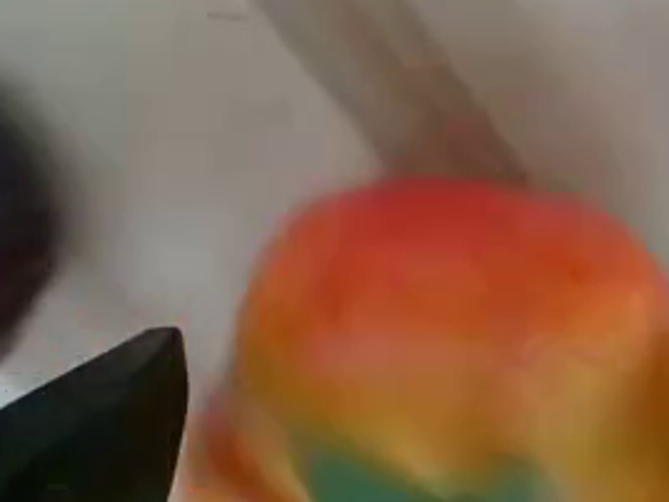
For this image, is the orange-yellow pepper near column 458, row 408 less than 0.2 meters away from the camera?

Yep

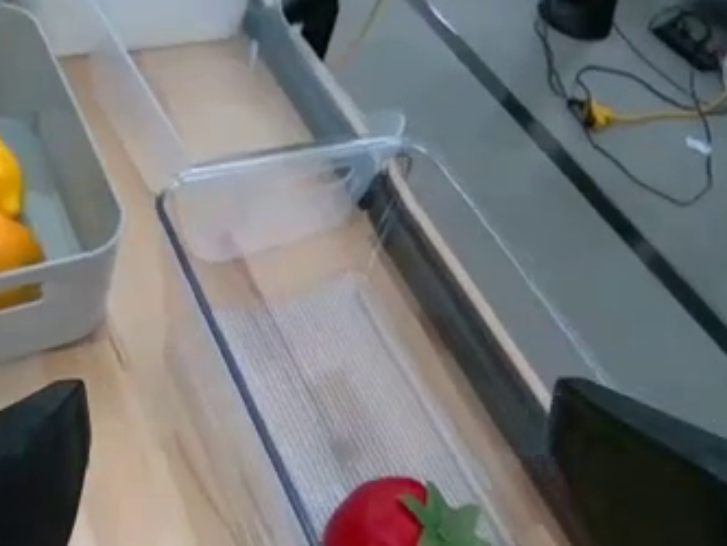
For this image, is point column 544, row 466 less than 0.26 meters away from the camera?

Nope

